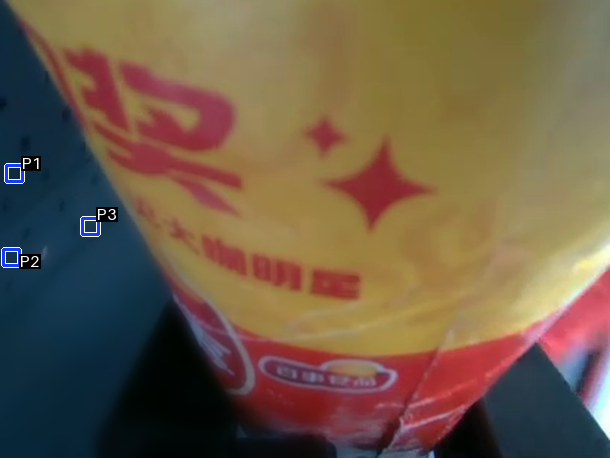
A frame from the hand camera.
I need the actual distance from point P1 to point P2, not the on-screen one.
Somewhere around 5.2 cm.

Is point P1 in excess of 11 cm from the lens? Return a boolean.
true

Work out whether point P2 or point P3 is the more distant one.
I think point P3.

